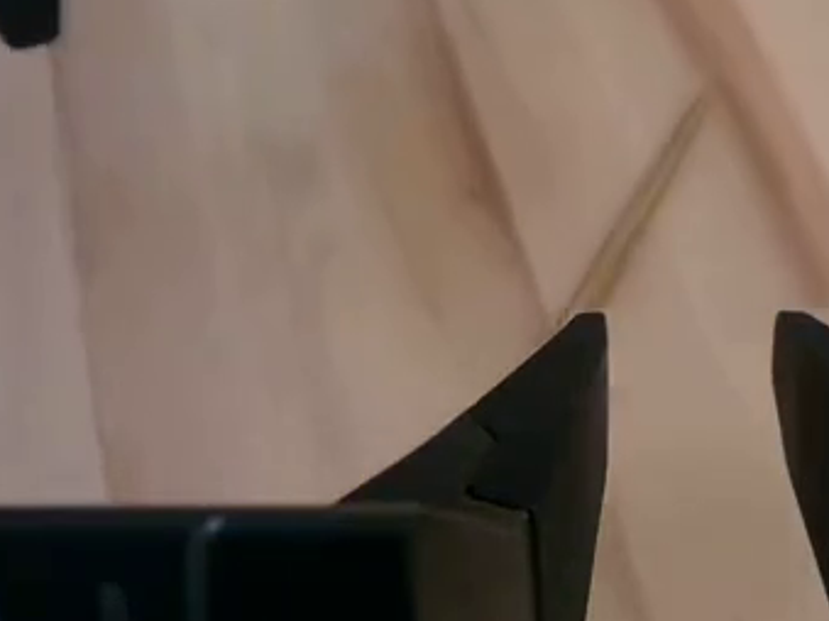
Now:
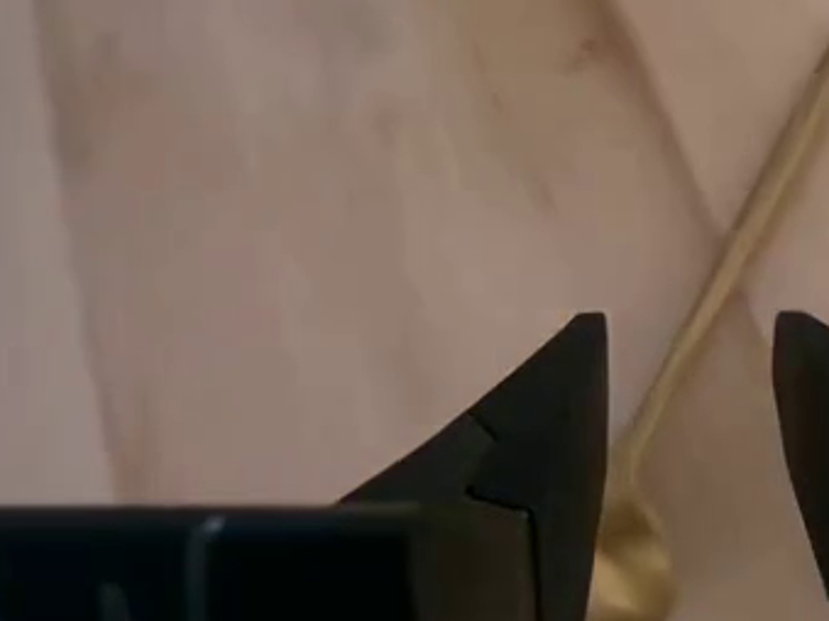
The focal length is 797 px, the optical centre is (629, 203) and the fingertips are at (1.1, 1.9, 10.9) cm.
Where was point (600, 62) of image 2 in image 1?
[474, 204]
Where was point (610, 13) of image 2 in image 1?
[484, 163]
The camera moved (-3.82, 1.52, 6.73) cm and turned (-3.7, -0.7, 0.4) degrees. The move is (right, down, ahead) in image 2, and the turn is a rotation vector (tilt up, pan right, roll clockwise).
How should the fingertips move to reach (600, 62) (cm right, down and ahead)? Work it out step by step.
Match in image 1: (474, 204)
Lens distortion: small
With the camera's turn undone = (474, 204) rotated by (3.7, 0.7, -0.4) degrees = (484, 154)
Parallax in x = 484 - 600 = -116 px
Pixels from centre = 484 - 629 = -145 px
Depth = (focal length · move right - pixels from centre · move ahead) / parallax = (797 · (-3.82) - (-145) · 6.73) / (-116) = (-3044.54 - (-975.85)) / (-116) = -2068.69 / (-116) = 17.8 cm
Right of the camera = (x - centre x) · depth / focal length = (600 - 629) · 17.8 / 797 = -0.6 cm
Down from the camera = (y - centre y) · depth / focal length = (62 - 203) · 17.8 / 797 = -3.1 cm
From the fingertips = (right, down, depth) - fingertips = (-0.6, -3.1, 17.8) - (1.1, 1.9, 10.9) = (-1.7, -5.0, 6.9) cm
Between the fingers? no
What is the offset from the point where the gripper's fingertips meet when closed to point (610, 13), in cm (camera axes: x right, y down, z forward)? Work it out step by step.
Match in image 1: (484, 163)
Lens distortion: small
With the camera's turn undone = (484, 163) rotated by (3.7, 0.7, -0.4) degrees = (493, 112)
Parallax in x = 493 - 610 = -117 px
Pixels from centre = 493 - 629 = -136 px
Depth = (focal length · move right - pixels from centre · move ahead) / parallax = (797 · (-3.82) - (-136) · 6.73) / (-117) = (-3044.54 - (-915.28)) / (-117) = -2129.26 / (-117) = 18.2 cm
Right of the camera = (x - centre x) · depth / focal length = (610 - 629) · 18.2 / 797 = -0.4 cm
Down from the camera = (y - centre y) · depth / focal length = (13 - 203) · 18.2 / 797 = -4.3 cm
From the fingertips = (right, down, depth) - fingertips = (-0.4, -4.3, 18.2) - (1.1, 1.9, 10.9) = (-1.5, -6.2, 7.3) cm
Between the fingers? no
